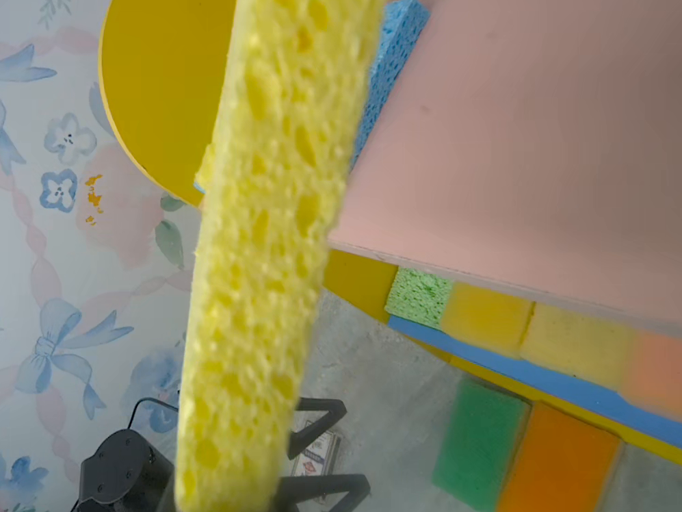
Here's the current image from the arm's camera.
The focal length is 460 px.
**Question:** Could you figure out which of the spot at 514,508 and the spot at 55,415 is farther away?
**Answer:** spot at 55,415

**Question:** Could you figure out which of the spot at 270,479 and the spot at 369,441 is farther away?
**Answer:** spot at 369,441

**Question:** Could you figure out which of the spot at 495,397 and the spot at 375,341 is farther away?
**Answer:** spot at 375,341

